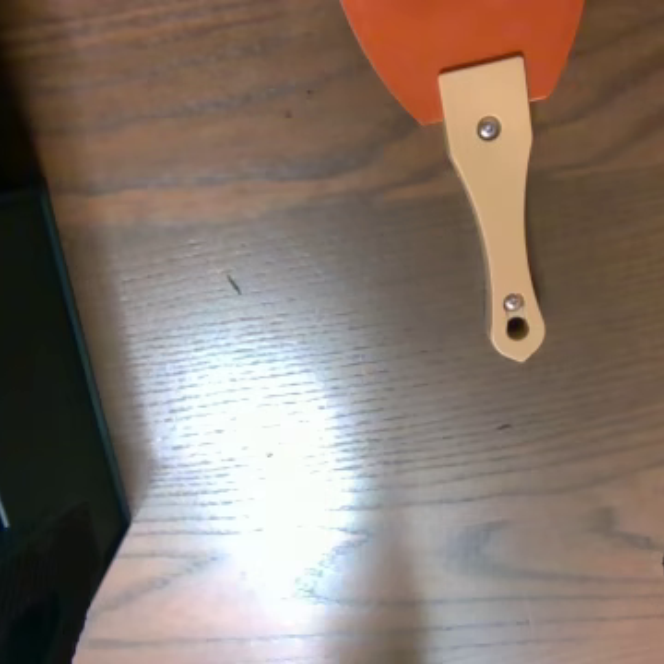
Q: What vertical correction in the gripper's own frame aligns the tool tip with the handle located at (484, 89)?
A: The TCP, moving up or down in the tool frame to center on the handle located at (484, 89), needs to go 6.0 centimetres up.
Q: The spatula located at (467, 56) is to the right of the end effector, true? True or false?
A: true
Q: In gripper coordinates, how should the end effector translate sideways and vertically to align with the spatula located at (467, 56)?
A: Shift 3.3 centimetres to the right and 7.2 centimetres up.
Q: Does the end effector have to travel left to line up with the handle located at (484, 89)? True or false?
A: false
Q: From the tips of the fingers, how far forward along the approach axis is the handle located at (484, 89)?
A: The handle located at (484, 89): 17.9 centimetres.
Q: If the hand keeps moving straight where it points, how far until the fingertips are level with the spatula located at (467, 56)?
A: About 18.0 centimetres.
